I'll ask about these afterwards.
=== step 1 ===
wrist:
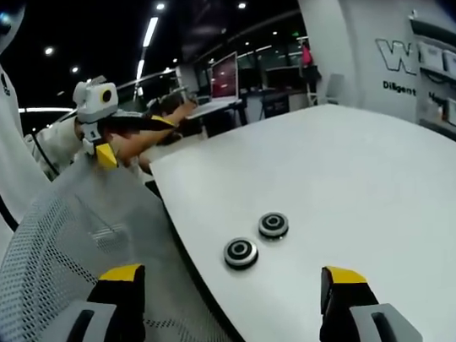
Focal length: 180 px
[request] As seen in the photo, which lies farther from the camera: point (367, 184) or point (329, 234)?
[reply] Point (367, 184).
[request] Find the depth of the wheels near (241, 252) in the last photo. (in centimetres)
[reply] Approximately 20.1 cm.
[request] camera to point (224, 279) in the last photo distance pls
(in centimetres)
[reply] Approximately 18.8 cm.
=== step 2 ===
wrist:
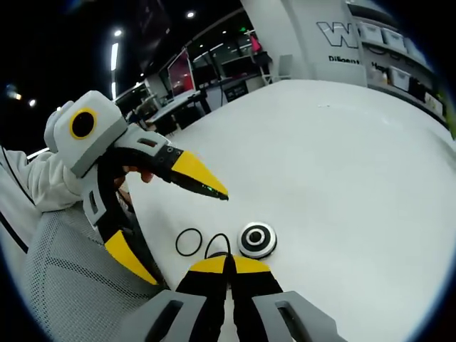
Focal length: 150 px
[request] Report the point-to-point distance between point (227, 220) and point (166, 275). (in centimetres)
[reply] Approximately 11.7 cm.
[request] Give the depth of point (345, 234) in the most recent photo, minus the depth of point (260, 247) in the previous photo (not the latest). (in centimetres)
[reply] -9.6 cm.
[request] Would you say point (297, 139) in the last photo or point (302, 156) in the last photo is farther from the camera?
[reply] Point (297, 139) in the last photo.
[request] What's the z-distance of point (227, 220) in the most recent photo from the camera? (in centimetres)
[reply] Approximately 20.1 cm.
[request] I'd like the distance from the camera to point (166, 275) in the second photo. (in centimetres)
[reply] Approximately 16.1 cm.
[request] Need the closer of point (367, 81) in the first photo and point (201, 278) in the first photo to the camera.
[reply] Point (201, 278) in the first photo.
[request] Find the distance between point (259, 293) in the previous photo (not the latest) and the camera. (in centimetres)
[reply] Approximately 16.3 cm.
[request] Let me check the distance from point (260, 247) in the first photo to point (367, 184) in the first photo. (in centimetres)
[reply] Approximately 25.2 cm.
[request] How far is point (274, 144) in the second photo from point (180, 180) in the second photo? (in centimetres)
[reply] Approximately 23.0 cm.
